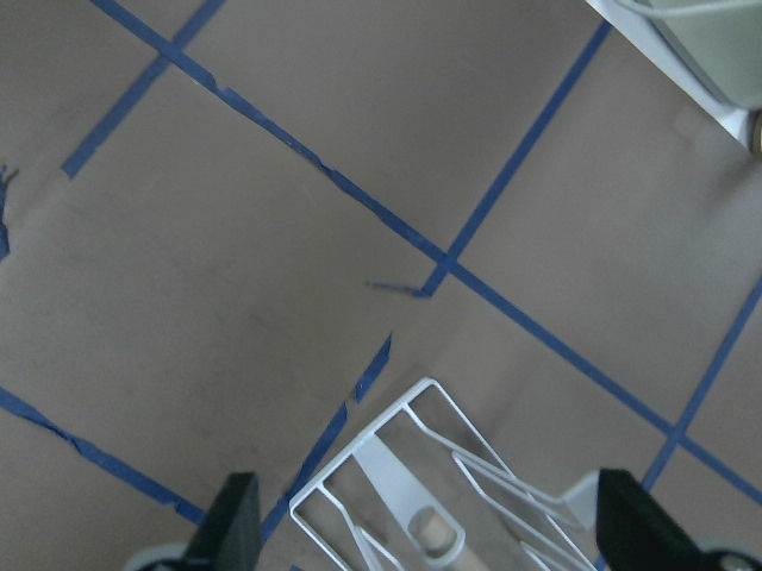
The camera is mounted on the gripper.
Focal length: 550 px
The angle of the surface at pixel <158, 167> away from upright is 90°.
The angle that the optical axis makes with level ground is 79°.
